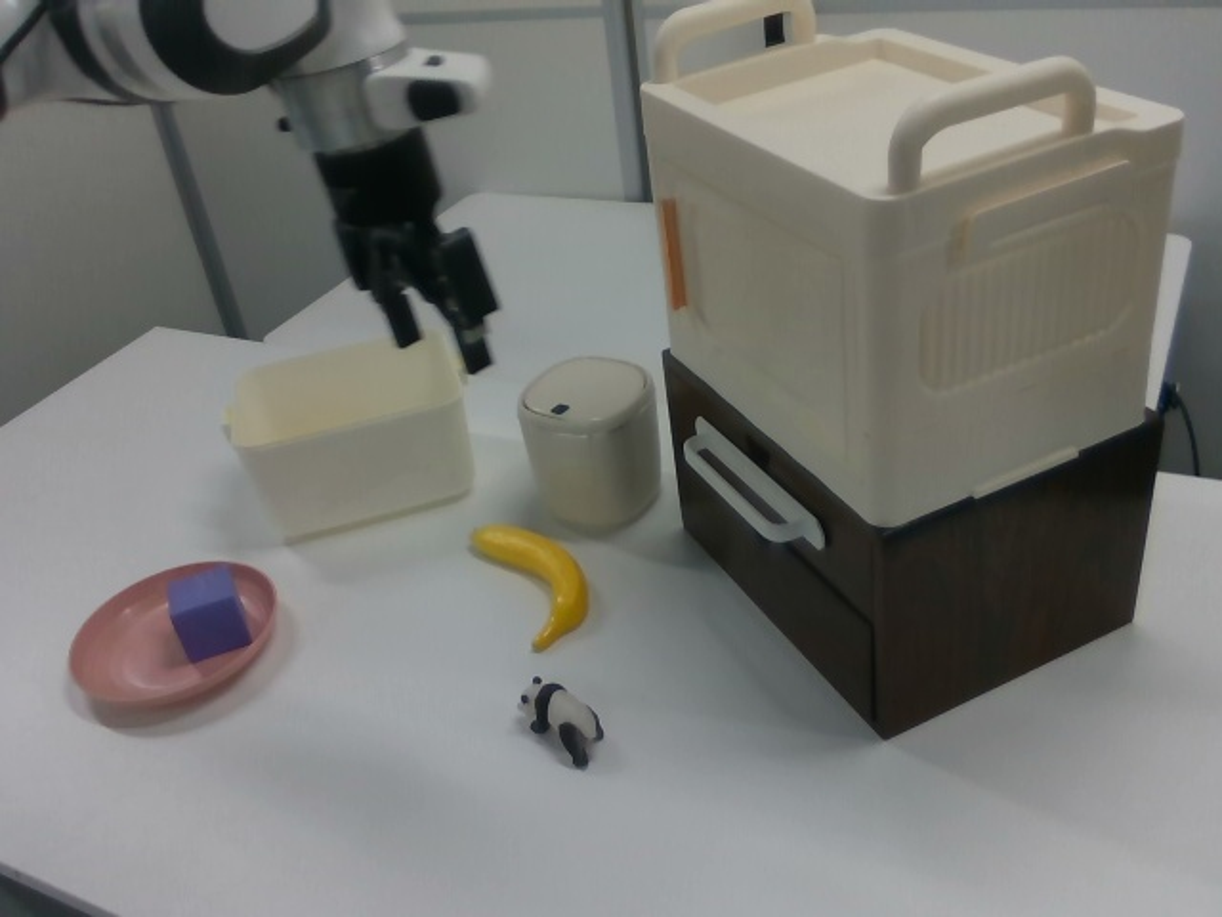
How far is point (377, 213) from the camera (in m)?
0.747
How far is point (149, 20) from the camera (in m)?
0.603
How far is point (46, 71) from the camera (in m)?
0.671
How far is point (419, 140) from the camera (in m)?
0.748
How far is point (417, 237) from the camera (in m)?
0.760
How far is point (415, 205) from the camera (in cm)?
75.3
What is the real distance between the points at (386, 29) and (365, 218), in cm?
11.7
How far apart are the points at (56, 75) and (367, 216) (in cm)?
19.3
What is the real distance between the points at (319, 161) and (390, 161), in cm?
5.4
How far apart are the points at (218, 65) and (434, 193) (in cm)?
17.4
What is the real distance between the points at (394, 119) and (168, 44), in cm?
14.5
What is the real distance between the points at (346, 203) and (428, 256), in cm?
6.2
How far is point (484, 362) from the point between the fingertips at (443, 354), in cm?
5.5
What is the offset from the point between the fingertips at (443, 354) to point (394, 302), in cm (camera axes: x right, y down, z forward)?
-3.8, -3.9, 1.2
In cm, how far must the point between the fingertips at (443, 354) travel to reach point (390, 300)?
5.8
